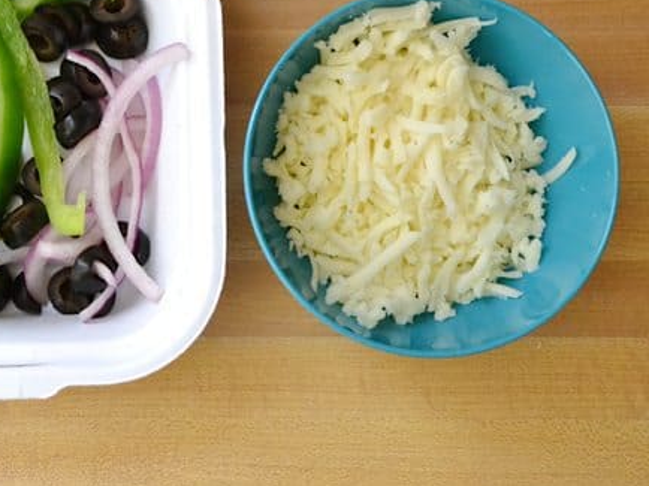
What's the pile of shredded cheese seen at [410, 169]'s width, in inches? Something like 3.7 inches.
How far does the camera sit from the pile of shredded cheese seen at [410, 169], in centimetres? 48.9 centimetres from the camera.
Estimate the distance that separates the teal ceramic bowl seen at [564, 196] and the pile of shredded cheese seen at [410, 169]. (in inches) Just about 2.1 inches.
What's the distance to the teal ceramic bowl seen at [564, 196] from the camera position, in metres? 0.498 metres.
